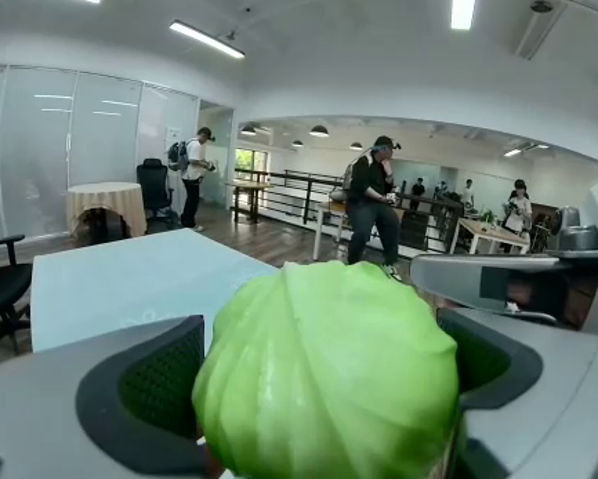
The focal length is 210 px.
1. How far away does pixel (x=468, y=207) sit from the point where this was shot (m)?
Roughly 3.577m.
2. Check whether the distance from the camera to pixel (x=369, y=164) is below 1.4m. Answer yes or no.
no
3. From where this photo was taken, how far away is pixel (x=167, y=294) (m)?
Looks like 0.585m.
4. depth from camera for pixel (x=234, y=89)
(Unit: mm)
About 3498mm from the camera.
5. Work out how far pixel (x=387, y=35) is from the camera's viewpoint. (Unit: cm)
206.7cm, roughly.
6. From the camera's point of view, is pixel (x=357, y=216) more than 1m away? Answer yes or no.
yes
